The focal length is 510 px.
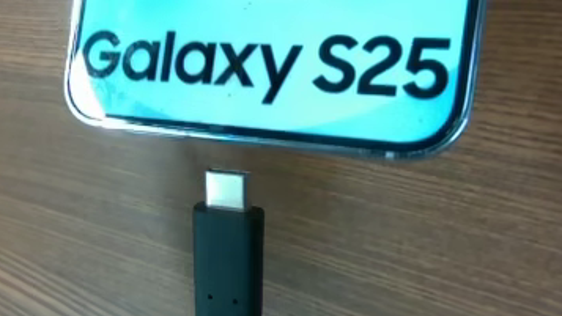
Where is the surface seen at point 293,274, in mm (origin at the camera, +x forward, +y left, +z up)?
(236, -5, -54)

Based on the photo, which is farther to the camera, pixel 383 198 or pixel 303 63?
pixel 383 198

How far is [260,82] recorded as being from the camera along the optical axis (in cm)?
8.2

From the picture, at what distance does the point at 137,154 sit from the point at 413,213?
0.492 ft

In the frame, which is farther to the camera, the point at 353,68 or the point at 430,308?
the point at 430,308

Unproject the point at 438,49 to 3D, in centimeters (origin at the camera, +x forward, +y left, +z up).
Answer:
(7.5, -2.2, 1.5)

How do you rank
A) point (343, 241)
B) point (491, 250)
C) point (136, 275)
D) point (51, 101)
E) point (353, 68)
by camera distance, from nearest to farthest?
1. point (353, 68)
2. point (491, 250)
3. point (343, 241)
4. point (136, 275)
5. point (51, 101)

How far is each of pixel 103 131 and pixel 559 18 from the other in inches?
8.99

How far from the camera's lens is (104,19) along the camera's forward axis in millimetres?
92

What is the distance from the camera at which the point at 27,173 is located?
12.41 inches

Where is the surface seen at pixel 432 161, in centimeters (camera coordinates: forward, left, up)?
(21.4, -6.1, -0.1)

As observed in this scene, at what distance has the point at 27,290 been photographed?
309mm

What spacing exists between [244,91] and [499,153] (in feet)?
0.50

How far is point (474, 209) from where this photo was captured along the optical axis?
0.21 metres

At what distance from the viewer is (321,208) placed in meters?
0.23

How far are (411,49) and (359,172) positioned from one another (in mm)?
152

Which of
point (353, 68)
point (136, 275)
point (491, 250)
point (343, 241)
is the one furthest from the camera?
point (136, 275)

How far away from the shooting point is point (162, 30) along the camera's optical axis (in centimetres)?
8.8

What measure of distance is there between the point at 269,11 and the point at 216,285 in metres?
0.05

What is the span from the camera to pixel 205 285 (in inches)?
3.55

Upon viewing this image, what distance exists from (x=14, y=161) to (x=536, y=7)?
30.1 cm

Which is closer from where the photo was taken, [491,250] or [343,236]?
[491,250]

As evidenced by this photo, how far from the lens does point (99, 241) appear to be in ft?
0.94
